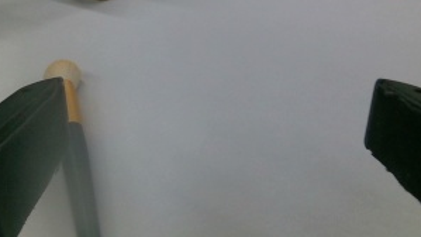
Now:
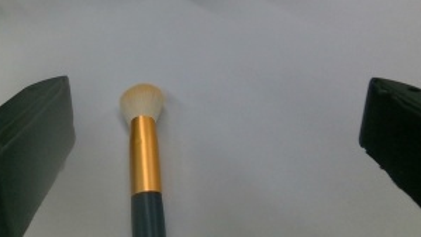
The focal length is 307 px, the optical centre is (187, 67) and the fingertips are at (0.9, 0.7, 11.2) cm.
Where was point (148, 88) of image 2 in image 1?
[66, 62]
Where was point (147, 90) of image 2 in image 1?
[65, 63]
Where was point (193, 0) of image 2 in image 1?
[104, 12]
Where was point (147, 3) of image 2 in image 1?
[64, 20]
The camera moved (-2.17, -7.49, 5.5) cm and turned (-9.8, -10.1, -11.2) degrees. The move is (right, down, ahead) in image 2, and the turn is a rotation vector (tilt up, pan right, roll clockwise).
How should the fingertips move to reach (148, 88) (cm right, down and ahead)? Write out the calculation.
Match in image 1: (66, 62)
Lens distortion: small
With the camera's turn undone = (66, 62) rotated by (9.8, 10.1, 11.2) degrees = (131, -7)
Parallax in y = -7 - 88 = -95 px
Pixels from centre = -7 - 67 = -74 px
Depth = (focal length * move down - pixels from centre * move ahead) / parallax = (307 * (-7.49) - (-74) * 5.5) / (-95) = (-2299.43 - (-407)) / (-95) = -1892.43 / (-95) = 19.9 cm
Right of the camera = (x - centre x) * depth / focal length = (148 - 187) * 19.9 / 307 = -2.5 cm
Down from the camera = (y - centre y) * depth / focal length = (88 - 67) * 19.9 / 307 = 1.4 cm
From the fingertips = (right, down, depth) - fingertips = (-2.5, 1.4, 19.9) - (0.9, 0.7, 11.2) = (-3.4, 0.7, 8.7) cm
Between the fingers? no
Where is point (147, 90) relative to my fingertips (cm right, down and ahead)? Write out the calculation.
Match in image 1: (65, 63)
Lens distortion: small
With the camera's turn undone = (65, 63) rotated by (9.8, 10.1, 11.2) degrees = (130, -6)
Parallax in y = -6 - 90 = -96 px
Pixels from centre = -6 - 67 = -73 px
Depth = (focal length * move down - pixels from centre * move ahead) / parallax = (307 * (-7.49) - (-73) * 5.5) / (-96) = (-2299.43 - (-401.5)) / (-96) = -1897.93 / (-96) = 19.8 cm
Right of the camera = (x - centre x) * depth / focal length = (147 - 187) * 19.8 / 307 = -2.6 cm
Down from the camera = (y - centre y) * depth / focal length = (90 - 67) * 19.8 / 307 = 1.5 cm
From the fingertips = (right, down, depth) - fingertips = (-2.6, 1.5, 19.8) - (0.9, 0.7, 11.2) = (-3.5, 0.8, 8.6) cm
Between the fingers? no
